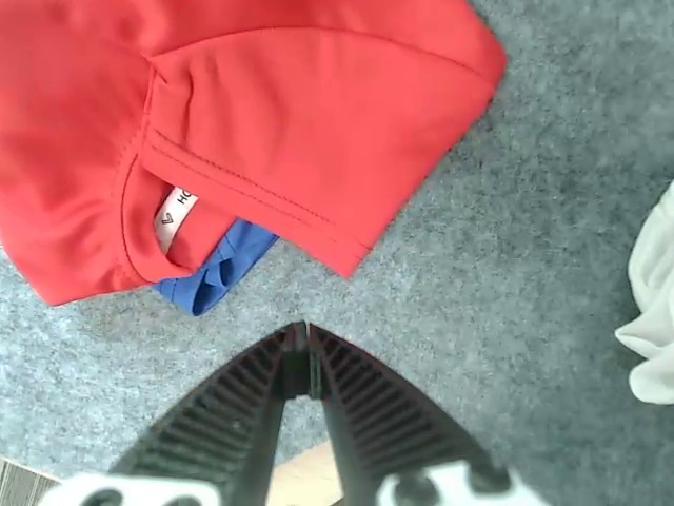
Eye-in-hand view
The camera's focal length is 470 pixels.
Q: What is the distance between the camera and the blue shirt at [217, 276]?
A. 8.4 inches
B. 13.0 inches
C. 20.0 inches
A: A
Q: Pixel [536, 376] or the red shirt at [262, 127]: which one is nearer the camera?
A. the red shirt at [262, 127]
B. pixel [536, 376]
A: A
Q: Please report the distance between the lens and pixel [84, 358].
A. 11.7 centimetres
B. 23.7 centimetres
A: B
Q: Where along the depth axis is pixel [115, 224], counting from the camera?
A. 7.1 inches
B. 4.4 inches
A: A
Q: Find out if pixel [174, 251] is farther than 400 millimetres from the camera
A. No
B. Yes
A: A
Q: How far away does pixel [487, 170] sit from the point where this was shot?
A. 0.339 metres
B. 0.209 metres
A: B
